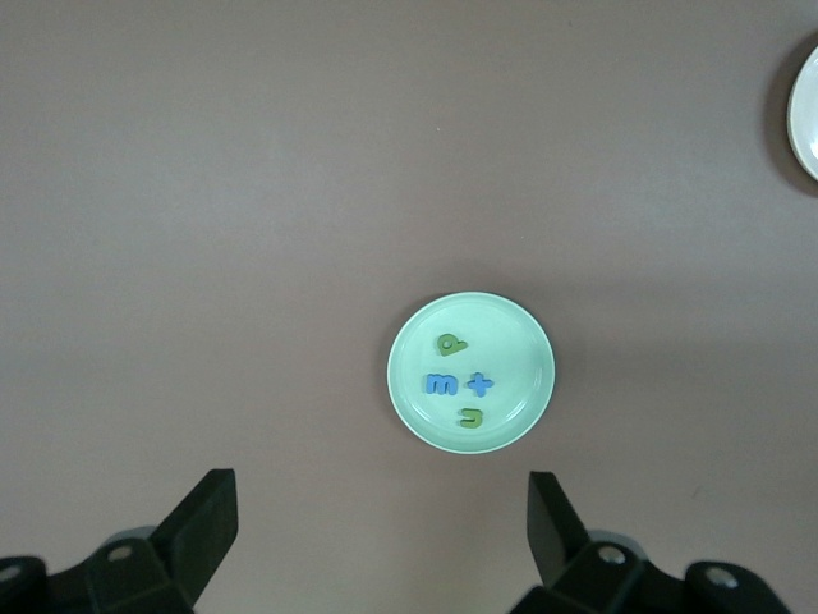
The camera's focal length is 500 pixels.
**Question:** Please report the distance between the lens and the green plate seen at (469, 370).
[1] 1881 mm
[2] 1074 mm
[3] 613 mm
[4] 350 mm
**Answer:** 3

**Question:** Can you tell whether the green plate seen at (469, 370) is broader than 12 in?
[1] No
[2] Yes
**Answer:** 1

